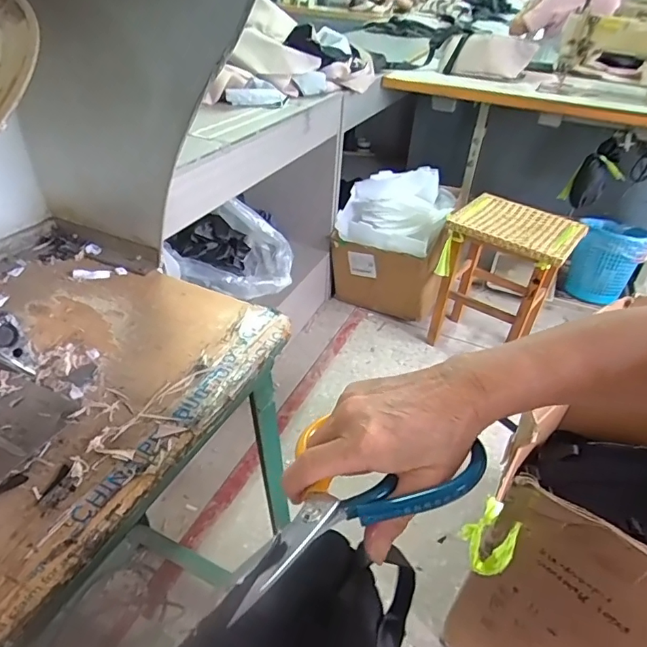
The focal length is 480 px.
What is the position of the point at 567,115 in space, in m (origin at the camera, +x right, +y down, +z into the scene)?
(0.787, -0.671, 1.552)

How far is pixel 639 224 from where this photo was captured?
1879 millimetres

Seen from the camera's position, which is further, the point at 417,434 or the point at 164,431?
the point at 164,431

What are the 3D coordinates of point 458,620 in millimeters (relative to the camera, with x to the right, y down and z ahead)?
(242, 532, 863)

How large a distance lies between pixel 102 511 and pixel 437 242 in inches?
59.67

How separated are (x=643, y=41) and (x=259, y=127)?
49.00 inches

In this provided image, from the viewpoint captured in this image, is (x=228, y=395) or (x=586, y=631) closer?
(x=228, y=395)

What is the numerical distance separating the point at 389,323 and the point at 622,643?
4.400 feet

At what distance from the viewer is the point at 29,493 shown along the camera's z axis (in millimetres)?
326

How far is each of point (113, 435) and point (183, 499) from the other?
36.24 inches

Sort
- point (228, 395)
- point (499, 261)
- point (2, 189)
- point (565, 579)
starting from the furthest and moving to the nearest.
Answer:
point (499, 261) → point (565, 579) → point (2, 189) → point (228, 395)

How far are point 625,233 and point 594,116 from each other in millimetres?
548

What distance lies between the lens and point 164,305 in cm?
51.7

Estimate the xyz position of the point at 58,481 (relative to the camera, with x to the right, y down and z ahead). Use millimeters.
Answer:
(-184, 110, 334)

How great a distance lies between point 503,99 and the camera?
1570 mm

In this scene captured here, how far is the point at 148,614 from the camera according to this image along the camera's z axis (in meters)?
0.971

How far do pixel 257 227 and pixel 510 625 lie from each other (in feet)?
3.311

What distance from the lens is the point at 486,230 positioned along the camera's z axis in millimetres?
1392

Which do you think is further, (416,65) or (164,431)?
(416,65)

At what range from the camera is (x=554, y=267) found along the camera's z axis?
1.334m

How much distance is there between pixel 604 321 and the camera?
1.072 feet

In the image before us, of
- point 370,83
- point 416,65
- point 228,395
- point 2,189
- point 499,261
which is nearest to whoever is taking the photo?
point 228,395

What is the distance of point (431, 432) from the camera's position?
0.278 meters
